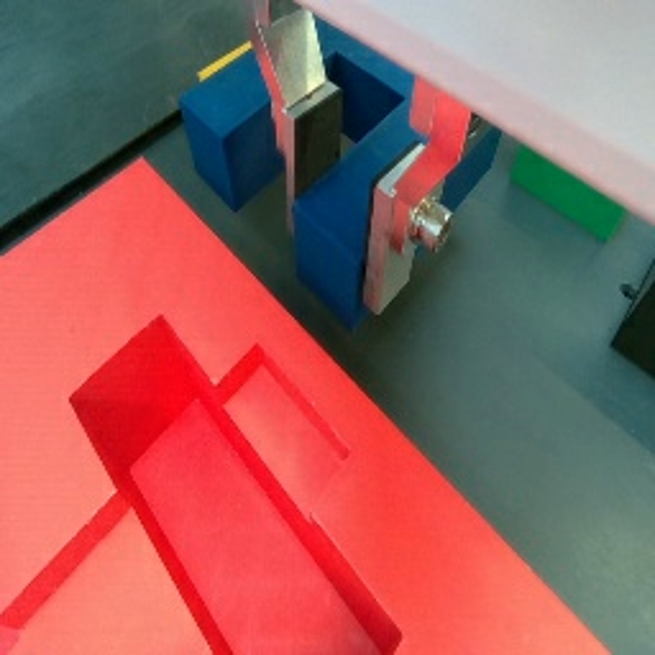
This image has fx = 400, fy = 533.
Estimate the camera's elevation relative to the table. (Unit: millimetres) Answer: 159
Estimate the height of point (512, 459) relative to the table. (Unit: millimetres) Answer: 0
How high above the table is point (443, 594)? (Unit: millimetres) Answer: 53
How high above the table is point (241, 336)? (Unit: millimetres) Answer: 53
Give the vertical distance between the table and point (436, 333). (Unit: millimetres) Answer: 0
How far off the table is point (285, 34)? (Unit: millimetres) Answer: 99
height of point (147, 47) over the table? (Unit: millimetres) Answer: 34
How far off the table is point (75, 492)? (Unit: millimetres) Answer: 53
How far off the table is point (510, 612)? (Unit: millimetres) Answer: 53
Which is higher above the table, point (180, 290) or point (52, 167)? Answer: point (180, 290)
